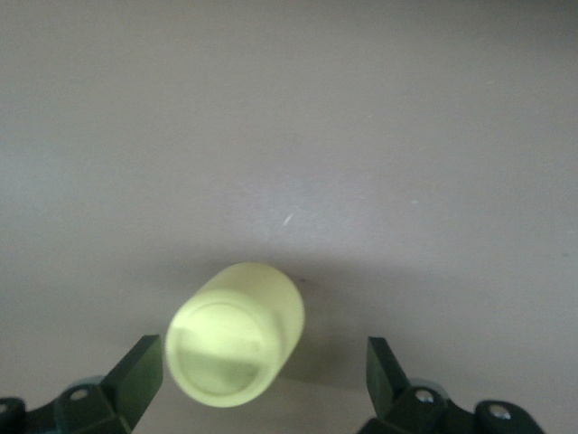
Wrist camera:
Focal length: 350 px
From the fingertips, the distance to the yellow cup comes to 2 centimeters.
